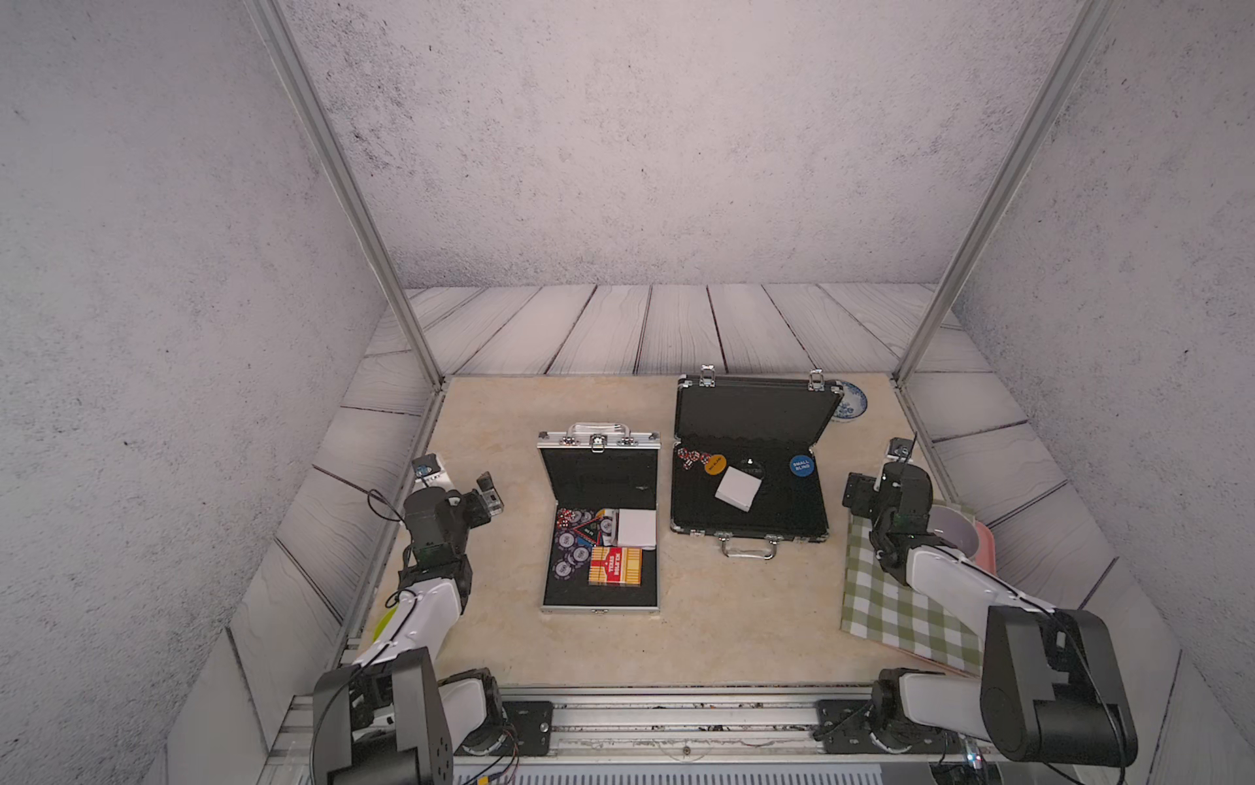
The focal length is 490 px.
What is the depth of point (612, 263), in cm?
104.1
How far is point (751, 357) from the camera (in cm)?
123.4
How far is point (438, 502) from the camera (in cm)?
66.9
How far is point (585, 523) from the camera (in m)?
0.952
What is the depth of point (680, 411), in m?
0.981
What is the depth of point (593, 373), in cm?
127.1
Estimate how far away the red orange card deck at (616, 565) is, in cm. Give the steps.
True size ≈ 9.4 cm
Opposite edges: (589, 565), (642, 565)
Size in the image = 642 - 589 = 53 px
Depth = focal length × true size / size in the image = 490 × 9.4 / 53 = 86.9 cm
